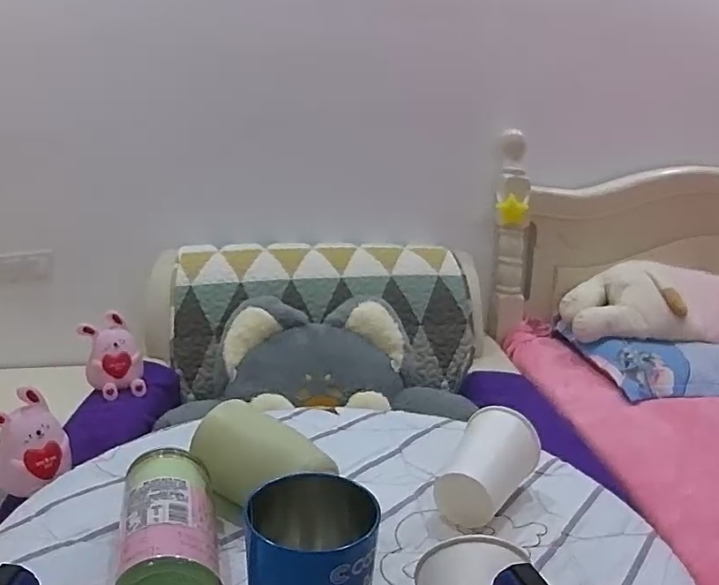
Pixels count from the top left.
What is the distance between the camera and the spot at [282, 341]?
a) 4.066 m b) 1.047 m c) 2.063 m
b)
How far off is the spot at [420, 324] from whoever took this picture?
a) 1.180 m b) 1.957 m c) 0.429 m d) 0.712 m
a)
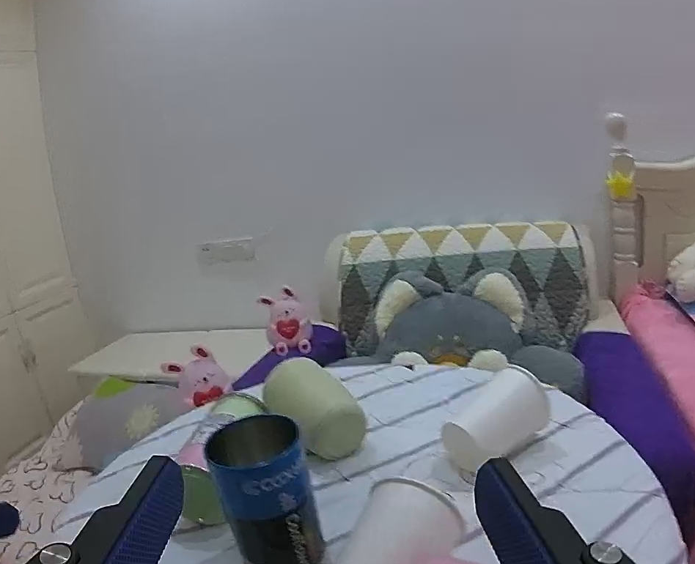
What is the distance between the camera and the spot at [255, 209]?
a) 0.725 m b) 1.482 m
b)
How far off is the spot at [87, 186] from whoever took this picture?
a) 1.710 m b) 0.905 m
a)
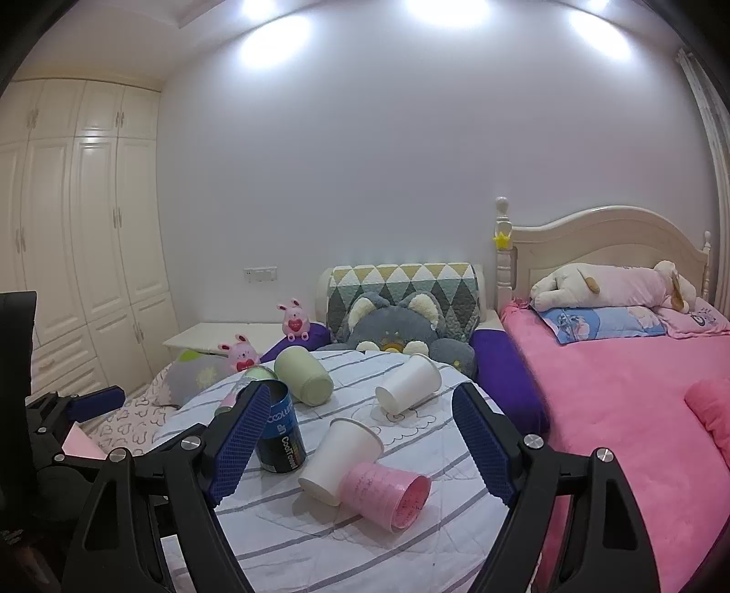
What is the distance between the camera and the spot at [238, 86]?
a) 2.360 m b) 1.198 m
b)
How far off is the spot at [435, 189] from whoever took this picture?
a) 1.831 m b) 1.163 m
b)
